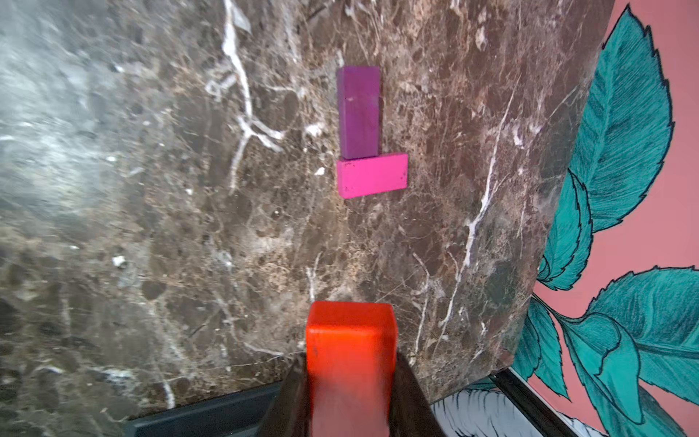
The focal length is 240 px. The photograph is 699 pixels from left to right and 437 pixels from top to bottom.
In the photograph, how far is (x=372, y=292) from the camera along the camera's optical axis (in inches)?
10.61

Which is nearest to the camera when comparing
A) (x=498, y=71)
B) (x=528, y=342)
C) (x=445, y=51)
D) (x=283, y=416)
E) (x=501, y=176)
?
(x=283, y=416)

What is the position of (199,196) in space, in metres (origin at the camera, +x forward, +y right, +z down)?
(0.179, -0.107, -0.019)

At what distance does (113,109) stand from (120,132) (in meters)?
0.012

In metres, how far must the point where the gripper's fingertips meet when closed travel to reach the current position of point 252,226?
0.138

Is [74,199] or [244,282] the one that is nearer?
[74,199]

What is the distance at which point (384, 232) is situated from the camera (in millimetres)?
248

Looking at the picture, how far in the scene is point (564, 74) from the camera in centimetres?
26.0

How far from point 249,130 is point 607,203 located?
1.414ft

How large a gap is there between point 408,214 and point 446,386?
0.303 m

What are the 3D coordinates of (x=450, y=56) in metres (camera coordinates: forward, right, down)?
(0.211, 0.090, -0.134)

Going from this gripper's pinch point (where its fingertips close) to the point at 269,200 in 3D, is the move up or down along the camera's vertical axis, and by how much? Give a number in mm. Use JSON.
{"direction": "up", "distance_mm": 68}

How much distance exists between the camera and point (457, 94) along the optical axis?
0.225 meters

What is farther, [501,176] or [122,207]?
[501,176]

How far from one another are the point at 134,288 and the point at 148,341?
47mm

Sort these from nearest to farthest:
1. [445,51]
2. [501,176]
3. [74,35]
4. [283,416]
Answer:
[283,416], [74,35], [445,51], [501,176]

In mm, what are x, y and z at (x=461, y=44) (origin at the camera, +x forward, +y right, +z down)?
(210, 98, -143)

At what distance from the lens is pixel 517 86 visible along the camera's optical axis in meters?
0.245

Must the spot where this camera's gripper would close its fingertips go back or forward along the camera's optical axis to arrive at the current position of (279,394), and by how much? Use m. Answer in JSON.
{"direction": "back", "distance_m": 0.023}

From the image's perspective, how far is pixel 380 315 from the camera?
0.083 meters

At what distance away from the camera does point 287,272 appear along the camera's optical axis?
0.225 metres

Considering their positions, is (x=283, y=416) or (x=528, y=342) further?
(x=528, y=342)

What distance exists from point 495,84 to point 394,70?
0.365ft

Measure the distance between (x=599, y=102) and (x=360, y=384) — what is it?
427 millimetres

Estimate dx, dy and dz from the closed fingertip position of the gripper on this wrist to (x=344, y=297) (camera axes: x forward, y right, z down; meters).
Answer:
(0.163, -0.003, 0.021)

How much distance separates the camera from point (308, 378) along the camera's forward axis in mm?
84

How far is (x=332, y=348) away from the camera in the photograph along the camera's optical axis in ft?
0.257
